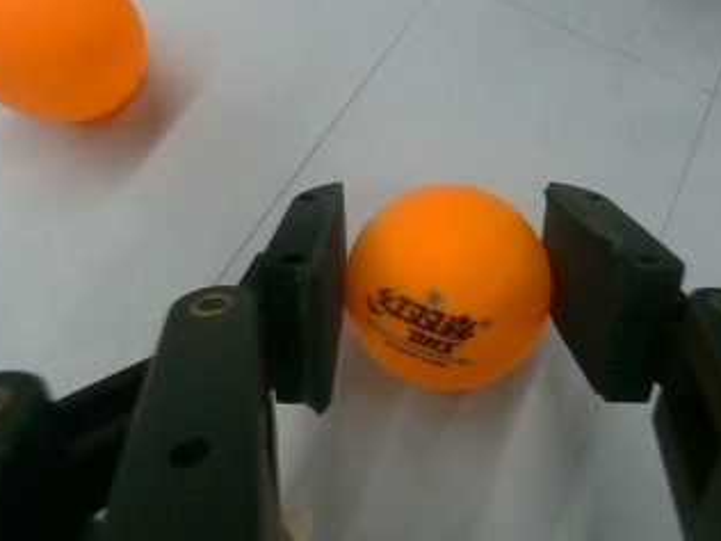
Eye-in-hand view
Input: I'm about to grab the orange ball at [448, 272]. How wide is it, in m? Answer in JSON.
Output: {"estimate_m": 0.036}
